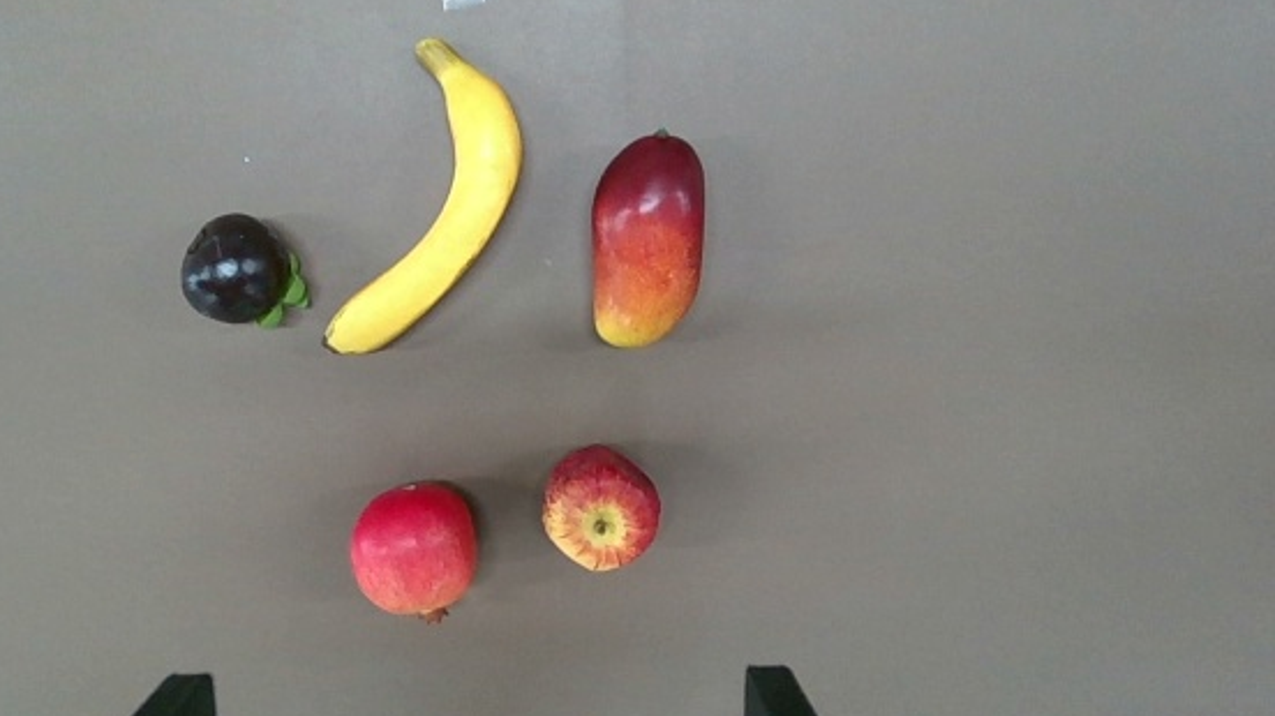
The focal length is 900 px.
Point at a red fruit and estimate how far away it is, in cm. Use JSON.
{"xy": [414, 550], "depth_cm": 52.2}
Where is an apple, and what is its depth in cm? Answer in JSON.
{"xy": [599, 509], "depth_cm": 51.7}
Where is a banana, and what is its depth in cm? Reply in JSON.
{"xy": [400, 296], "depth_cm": 51.3}
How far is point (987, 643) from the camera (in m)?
0.60
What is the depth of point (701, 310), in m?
0.55
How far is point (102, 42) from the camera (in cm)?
51.5
